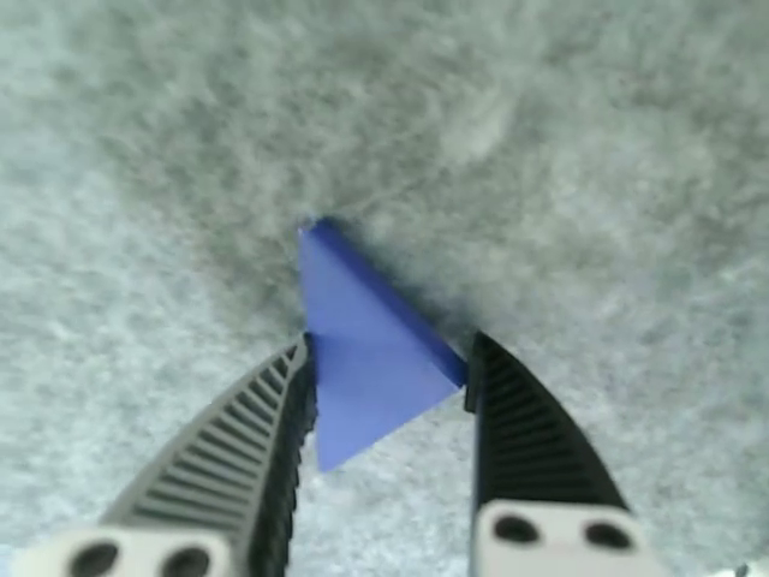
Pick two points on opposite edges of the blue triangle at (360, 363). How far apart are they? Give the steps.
Real size ≈ 4.2 cm
Endpoints: (299, 267), (399, 425)
Size in pixels = sqrt((399 - 299)^2 + (425 - 267)^2) = 187 px
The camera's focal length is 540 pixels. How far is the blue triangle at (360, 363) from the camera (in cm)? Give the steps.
Depth = focal length * real size / size in pixels = 540 * 4.2 / 187 = 12.1 cm
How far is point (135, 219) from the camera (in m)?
0.105
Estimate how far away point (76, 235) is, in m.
0.105
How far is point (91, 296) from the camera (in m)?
0.112
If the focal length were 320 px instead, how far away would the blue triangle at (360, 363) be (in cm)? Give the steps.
Depth = focal length * real size / size in pixels = 320 * 4.2 / 187 = 7.2 cm
